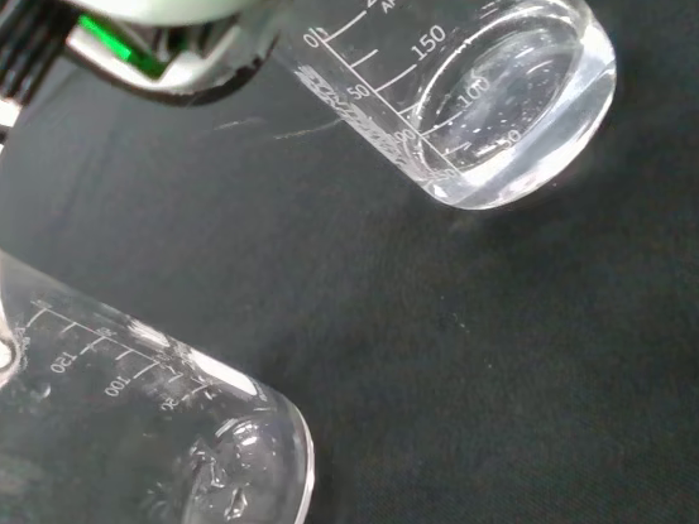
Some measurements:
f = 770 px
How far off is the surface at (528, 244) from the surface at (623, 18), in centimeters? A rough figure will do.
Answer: 7 centimeters
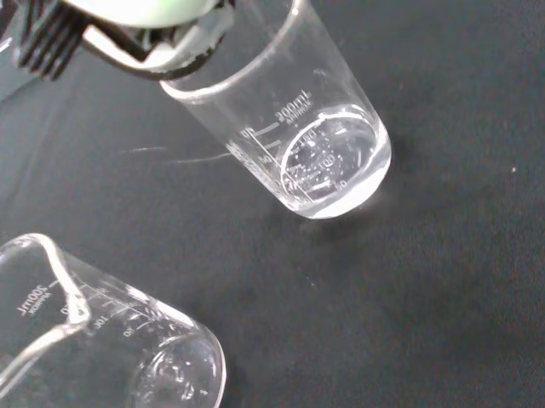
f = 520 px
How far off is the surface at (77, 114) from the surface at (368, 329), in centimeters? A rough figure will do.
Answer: 39 centimeters
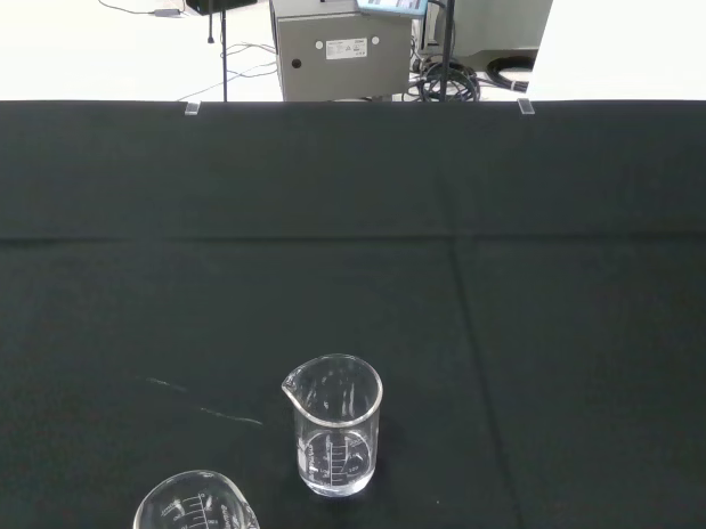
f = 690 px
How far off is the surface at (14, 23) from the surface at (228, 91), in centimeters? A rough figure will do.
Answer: 121 centimeters
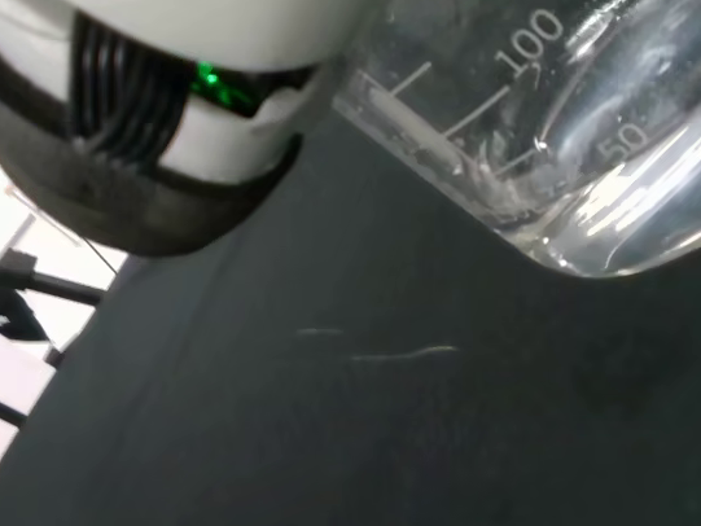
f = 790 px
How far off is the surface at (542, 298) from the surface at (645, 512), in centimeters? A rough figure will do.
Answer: 8 centimeters
